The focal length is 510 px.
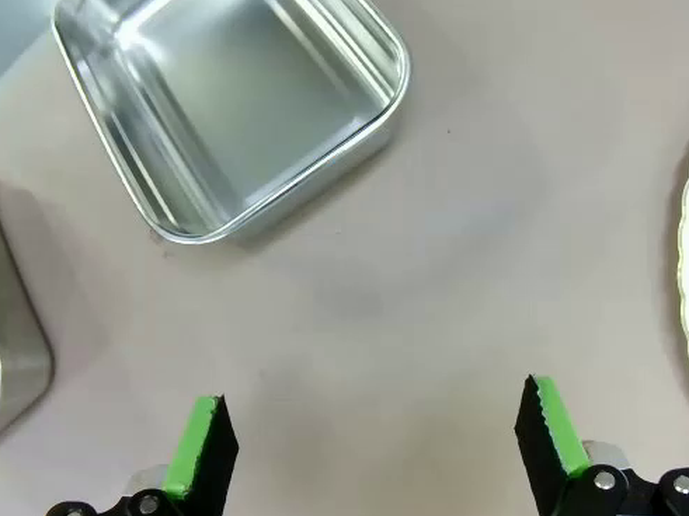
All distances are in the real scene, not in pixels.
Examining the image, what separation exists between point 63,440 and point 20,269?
0.109 meters

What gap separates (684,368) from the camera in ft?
0.686

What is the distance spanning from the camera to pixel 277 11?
0.256m

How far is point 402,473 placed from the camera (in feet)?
0.748

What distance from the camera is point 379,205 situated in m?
0.241

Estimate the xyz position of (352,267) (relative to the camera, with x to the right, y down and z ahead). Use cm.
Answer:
(0.4, 0.4, 24.1)

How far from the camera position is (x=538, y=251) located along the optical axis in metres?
0.227

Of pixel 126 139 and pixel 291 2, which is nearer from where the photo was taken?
pixel 126 139

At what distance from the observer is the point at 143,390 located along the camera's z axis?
0.829 ft

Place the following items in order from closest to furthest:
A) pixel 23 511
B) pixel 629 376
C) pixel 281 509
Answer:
pixel 629 376, pixel 281 509, pixel 23 511

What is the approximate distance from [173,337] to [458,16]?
22.5cm

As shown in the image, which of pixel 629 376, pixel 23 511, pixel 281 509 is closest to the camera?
pixel 629 376

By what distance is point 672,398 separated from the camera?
20.9 cm

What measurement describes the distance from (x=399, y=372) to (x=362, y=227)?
0.070 metres

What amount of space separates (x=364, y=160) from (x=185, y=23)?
0.137 m

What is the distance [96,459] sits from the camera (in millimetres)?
254

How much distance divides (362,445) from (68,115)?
0.258 meters

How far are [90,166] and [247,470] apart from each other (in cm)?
19.3

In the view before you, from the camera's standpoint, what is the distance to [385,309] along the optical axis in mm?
237

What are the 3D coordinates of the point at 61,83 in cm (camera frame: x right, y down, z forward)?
(-18.3, -11.4, 28.1)

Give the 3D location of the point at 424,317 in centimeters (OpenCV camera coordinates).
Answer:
(3.7, 2.8, 23.3)

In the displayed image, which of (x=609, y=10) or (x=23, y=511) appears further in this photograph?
(x=23, y=511)
